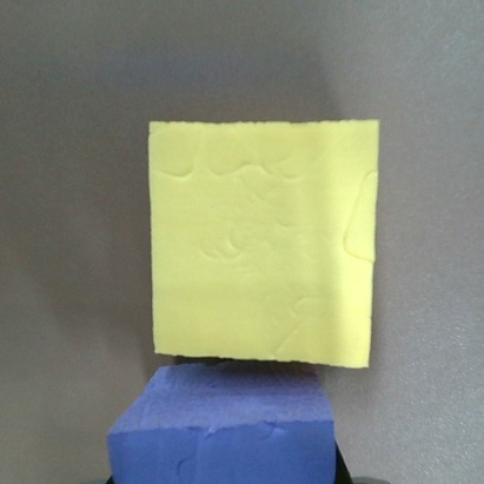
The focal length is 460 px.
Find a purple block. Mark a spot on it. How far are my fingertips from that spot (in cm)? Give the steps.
Where the fingertips would meet: pixel (237, 450), depth ≈ 16.4 cm
Purple block: pixel (221, 452), depth ≈ 11.1 cm
Forward = object depth - fingertip depth = 11.1 - 16.4 = -5.3 cm
Right of the fingertips ≈ 0.0 cm
Down from the fingertips ≈ -1.8 cm
Total distance = √(forward² + right² + down²) = √((-5.3)² + 0.0² + (-1.8)²) = 5.6 cm
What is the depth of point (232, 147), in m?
0.116
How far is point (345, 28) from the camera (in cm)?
16.5
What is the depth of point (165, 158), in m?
0.119
